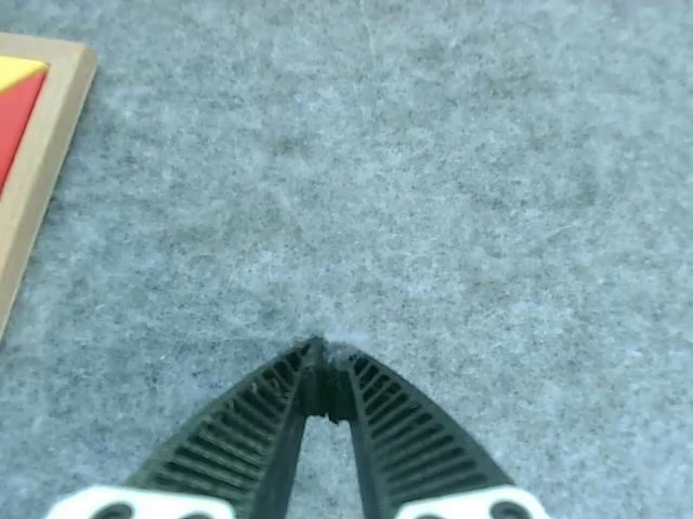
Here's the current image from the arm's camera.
How much distance separates the camera from the surface at column 518, row 378?
(A) 14.4 cm (B) 29.7 cm
A
Need the closer of the surface at column 355, row 267 and the surface at column 391, row 410 to the camera.
(A) the surface at column 391, row 410 (B) the surface at column 355, row 267
A
From this vantage point, how far off is the surface at column 413, row 204?
(A) 28.7 cm (B) 15.9 cm
B
How distant is the surface at column 518, row 378 from the surface at column 29, row 85?
(A) 37.7 cm (B) 18.4 cm
B
How far is the surface at column 245, row 204 from me, looking through this camera?
(A) 27.7 cm (B) 16.0 cm
B
Camera-to-surface at column 570, row 373 range?
(A) 14.4 cm (B) 20.8 cm (C) 6.9 cm (D) 10.0 cm
A
What's the straight distance from the surface at column 570, row 373 over to the surface at column 245, row 204?
(A) 11.3 cm (B) 29.2 cm (C) 18.1 cm (D) 7.0 cm
A
the depth at the surface at column 29, row 85?
(A) 3.9 cm (B) 16.4 cm (C) 8.0 cm (D) 1.9 cm
B
